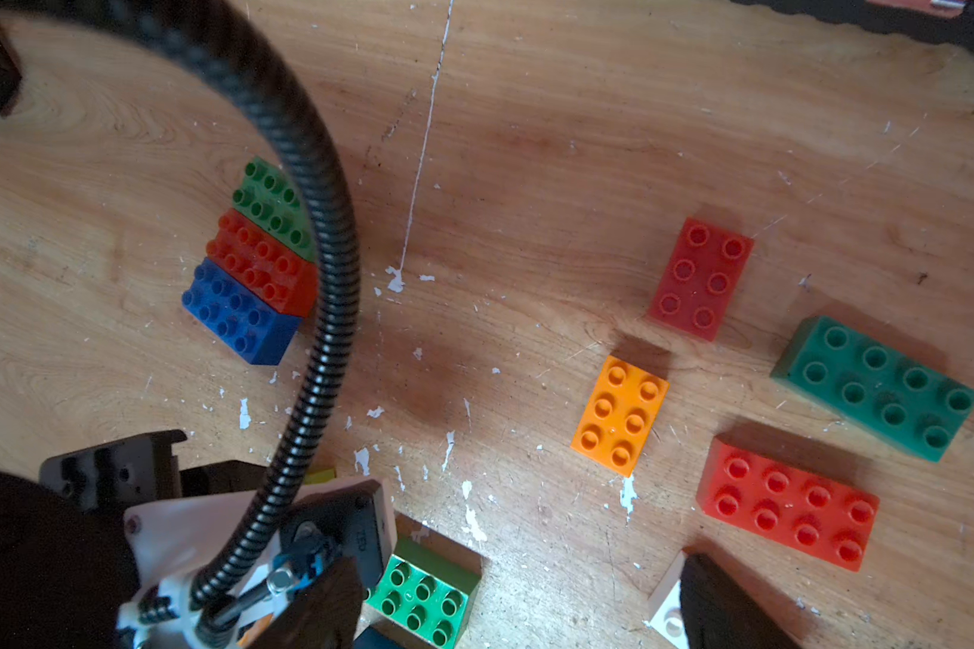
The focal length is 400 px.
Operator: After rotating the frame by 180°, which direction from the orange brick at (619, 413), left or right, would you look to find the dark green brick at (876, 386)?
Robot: left
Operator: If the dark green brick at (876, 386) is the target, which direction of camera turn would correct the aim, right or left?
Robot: right
